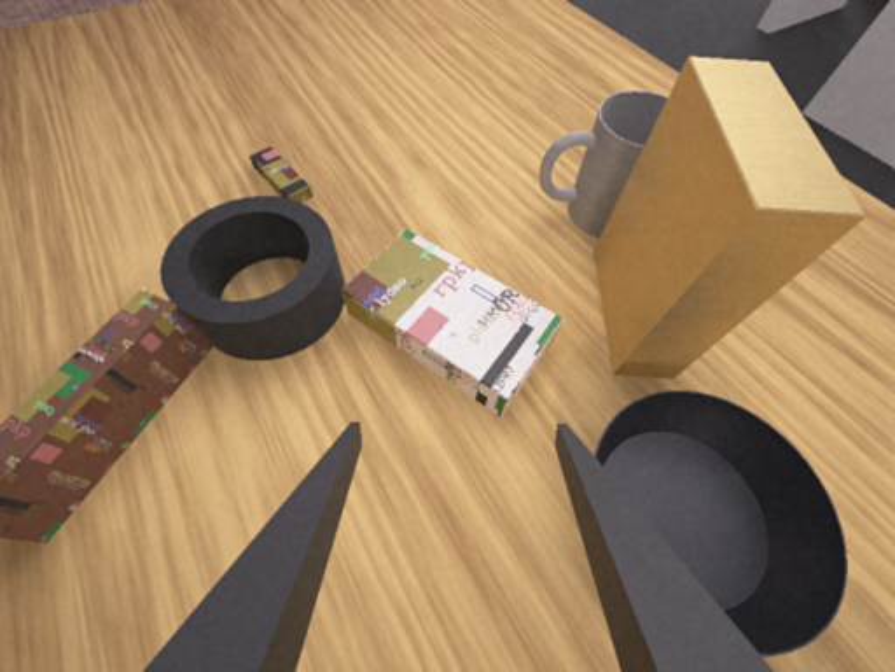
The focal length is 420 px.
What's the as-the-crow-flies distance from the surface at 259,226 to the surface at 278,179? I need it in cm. 8 centimeters
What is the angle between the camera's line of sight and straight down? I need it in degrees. 31°
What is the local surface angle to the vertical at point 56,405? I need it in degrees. 89°
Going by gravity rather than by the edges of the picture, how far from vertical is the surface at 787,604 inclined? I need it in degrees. 24°
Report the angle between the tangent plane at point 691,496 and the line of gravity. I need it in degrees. 90°
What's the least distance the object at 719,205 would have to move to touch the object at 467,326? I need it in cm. 4 centimeters
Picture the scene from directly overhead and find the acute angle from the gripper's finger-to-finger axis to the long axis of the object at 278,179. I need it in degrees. 48°
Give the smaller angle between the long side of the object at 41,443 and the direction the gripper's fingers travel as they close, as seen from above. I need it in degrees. 67°
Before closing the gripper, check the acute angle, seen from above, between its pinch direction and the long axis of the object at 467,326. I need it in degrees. 35°
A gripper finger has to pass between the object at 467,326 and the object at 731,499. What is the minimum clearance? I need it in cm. 5 centimeters
